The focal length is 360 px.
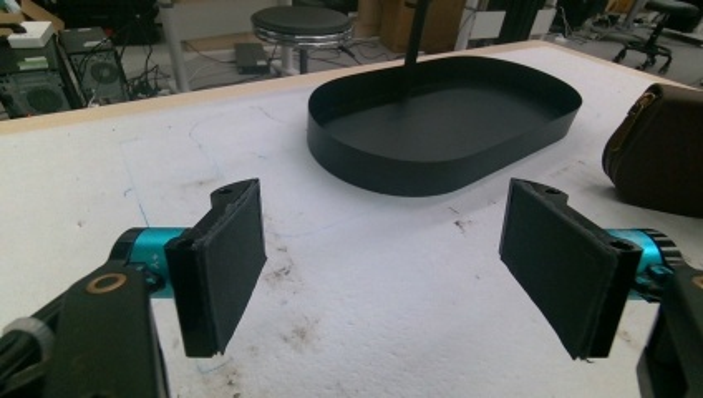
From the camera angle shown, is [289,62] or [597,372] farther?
[289,62]

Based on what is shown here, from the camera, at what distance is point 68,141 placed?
277 mm

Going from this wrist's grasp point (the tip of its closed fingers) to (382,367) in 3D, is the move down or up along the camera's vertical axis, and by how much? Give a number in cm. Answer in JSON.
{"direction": "down", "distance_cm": 6.8}

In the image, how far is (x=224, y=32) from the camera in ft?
5.369

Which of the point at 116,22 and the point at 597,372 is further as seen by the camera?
the point at 116,22

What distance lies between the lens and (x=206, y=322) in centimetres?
7.3

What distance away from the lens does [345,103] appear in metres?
0.354

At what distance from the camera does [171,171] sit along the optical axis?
0.846ft

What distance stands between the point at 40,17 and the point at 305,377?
2.372 m

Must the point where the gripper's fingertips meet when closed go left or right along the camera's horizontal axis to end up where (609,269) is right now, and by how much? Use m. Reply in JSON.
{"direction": "right", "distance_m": 0.037}

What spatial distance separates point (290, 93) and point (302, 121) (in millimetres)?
63

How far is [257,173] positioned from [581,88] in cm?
43.6

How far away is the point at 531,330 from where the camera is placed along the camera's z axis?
18.0cm

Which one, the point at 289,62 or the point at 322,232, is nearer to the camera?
the point at 322,232

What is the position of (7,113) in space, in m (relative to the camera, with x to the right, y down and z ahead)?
(-1.054, -0.262, 1.096)

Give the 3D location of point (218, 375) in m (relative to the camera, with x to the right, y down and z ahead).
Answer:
(-0.057, 0.075, 0.152)

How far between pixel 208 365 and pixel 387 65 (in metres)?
0.467

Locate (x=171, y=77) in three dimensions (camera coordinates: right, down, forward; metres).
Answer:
(-0.878, -0.595, 1.744)

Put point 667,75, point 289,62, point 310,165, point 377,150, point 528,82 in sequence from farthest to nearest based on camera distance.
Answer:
1. point 667,75
2. point 289,62
3. point 528,82
4. point 377,150
5. point 310,165

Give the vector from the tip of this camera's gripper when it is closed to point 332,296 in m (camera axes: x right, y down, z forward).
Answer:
(-0.020, 0.043, 0.074)

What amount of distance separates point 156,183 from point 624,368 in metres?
0.289

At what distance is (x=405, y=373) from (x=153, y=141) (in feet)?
0.835

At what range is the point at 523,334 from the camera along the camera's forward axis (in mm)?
178

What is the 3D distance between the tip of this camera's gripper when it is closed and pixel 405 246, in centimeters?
11.0

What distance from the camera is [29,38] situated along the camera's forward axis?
3.717 ft

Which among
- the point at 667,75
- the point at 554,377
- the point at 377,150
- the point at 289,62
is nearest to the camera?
the point at 554,377

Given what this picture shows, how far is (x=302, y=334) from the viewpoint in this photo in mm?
169
